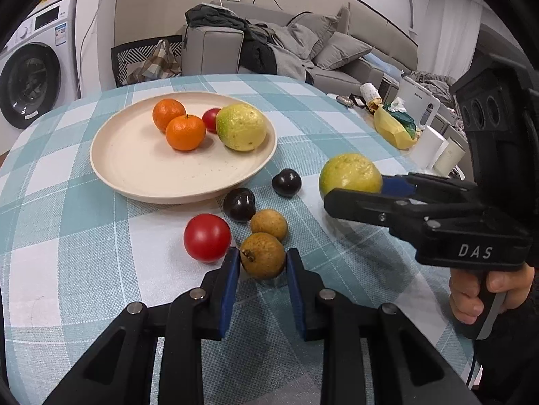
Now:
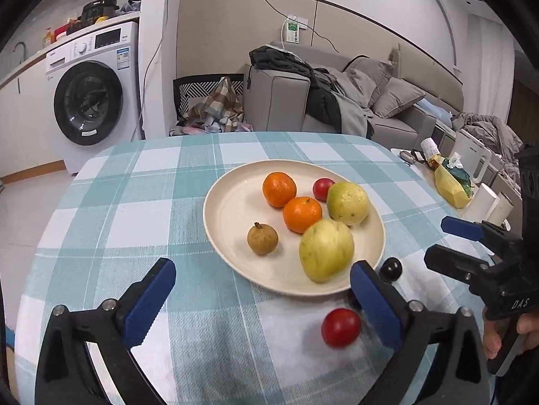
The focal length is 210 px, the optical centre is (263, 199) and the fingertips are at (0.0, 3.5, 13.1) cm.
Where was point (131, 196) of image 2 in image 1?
[49, 149]
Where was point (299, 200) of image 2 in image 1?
[180, 117]
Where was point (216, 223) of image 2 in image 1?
[105, 152]
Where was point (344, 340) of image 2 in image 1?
[209, 249]
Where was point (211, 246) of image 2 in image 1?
[94, 171]
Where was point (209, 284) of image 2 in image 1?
[93, 207]
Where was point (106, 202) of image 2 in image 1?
[31, 159]
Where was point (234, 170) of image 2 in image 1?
[132, 106]
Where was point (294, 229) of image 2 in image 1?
[177, 147]
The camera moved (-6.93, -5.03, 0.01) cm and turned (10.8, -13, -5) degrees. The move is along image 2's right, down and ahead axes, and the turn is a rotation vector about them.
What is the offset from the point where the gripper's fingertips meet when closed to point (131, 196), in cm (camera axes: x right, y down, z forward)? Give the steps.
In image 1: (49, 149)
Lens distortion: too large to triangulate
Depth ≈ 23.9 cm
Right of the camera ≈ -17.5 cm
Down from the camera ≈ -0.4 cm
Offset = (right, down, depth) - fingertips = (-17.5, -0.4, 23.9) - (0.0, 3.5, 13.1) = (-17.5, -3.9, 10.8) cm
Is that point where the fingertips would close? no
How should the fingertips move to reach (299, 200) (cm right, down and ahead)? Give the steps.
In image 1: (180, 117)
Lens distortion: too large to triangulate
Depth ≈ 21.9 cm
Right of the camera = (x - centre x) · depth / focal length = (299 - 263) · 21.9 / 210 = 3.8 cm
Down from the camera = (y - centre y) · depth / focal length = (200 - 199) · 21.9 / 210 = 0.1 cm
Offset = (right, down, depth) - fingertips = (3.8, 0.1, 21.9) - (0.0, 3.5, 13.1) = (3.8, -3.4, 8.8) cm
Is that point where the fingertips would close? no
